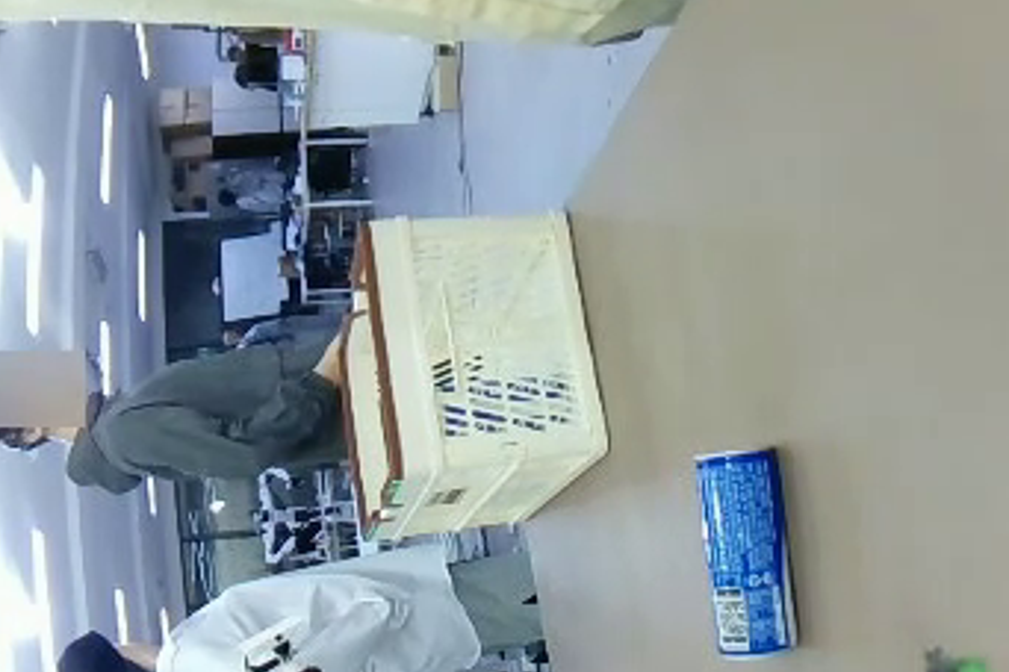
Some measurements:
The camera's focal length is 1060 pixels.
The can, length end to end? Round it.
13 cm
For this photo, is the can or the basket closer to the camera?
The can
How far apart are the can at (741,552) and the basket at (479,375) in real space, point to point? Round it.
39 cm
